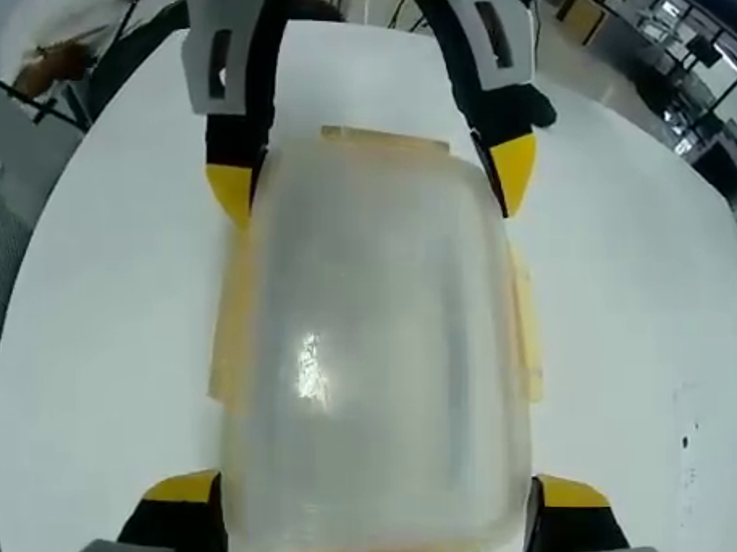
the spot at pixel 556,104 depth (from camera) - 36.2 centimetres
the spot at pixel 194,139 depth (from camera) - 23.2 centimetres
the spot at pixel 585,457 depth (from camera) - 17.4 centimetres
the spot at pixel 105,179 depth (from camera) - 20.5 centimetres
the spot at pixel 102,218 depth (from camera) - 19.1 centimetres
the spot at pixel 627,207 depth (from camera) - 29.8 centimetres
